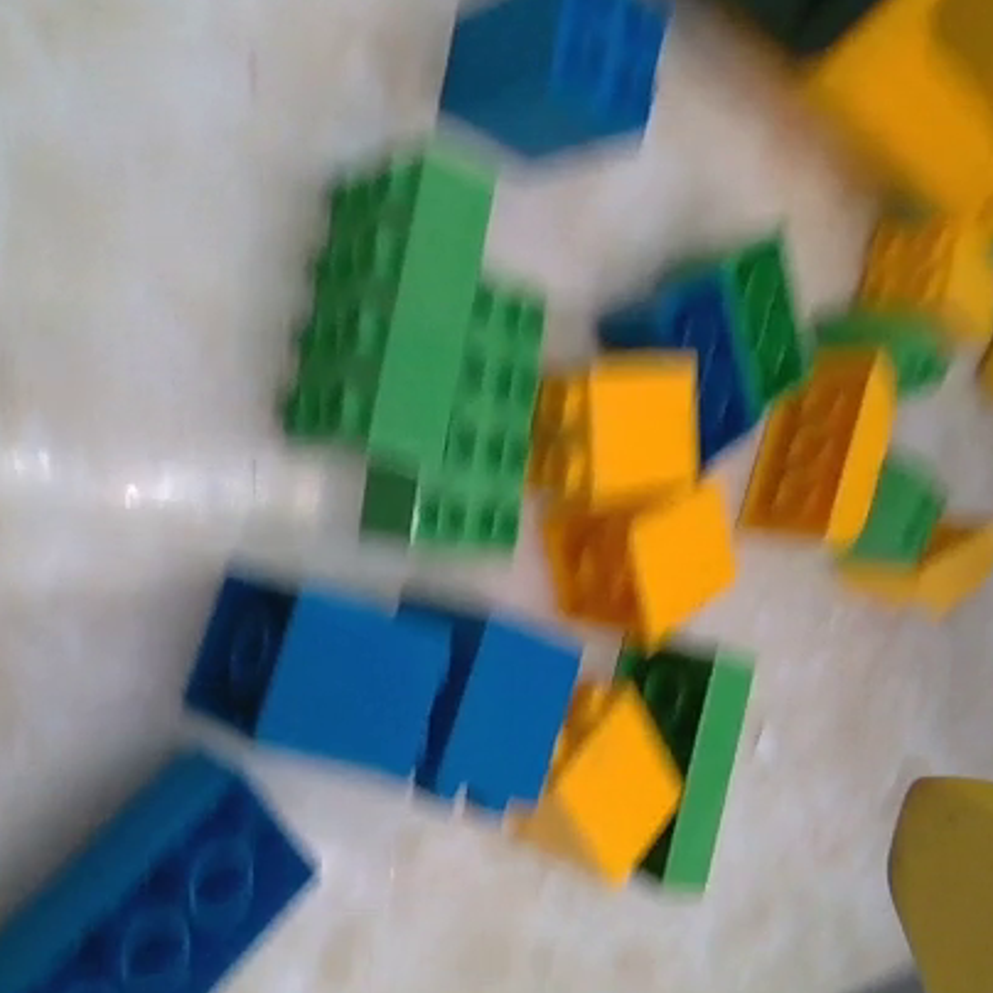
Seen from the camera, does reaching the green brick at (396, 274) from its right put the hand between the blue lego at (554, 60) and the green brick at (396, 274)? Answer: Yes.
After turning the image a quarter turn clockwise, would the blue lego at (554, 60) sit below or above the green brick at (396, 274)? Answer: Below.
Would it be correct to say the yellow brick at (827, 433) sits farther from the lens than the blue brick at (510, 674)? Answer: Yes.
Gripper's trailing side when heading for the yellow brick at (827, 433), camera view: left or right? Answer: Left.
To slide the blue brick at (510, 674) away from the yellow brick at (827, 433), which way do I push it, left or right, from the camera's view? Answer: Left.
